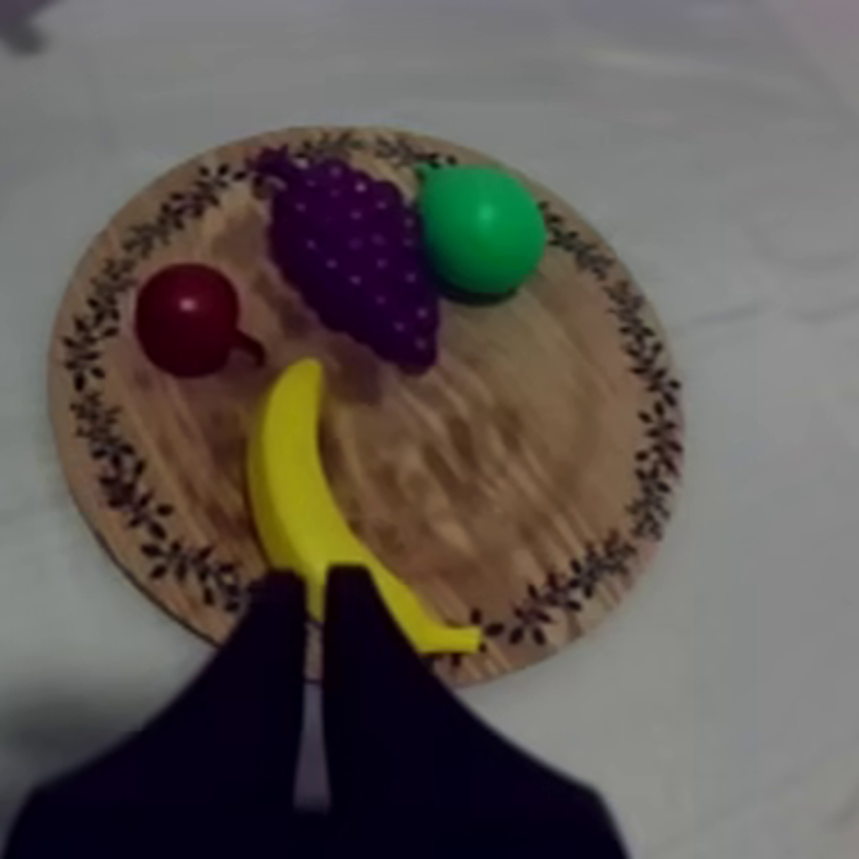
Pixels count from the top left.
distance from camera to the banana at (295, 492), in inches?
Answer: 13.6 inches
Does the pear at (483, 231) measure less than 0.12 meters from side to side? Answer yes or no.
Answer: yes
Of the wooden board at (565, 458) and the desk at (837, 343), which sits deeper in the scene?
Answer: the desk
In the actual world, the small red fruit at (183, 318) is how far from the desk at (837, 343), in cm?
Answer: 37.7 centimeters
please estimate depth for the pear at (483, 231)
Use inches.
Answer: 16.0 inches
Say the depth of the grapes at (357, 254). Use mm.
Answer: 393 millimeters
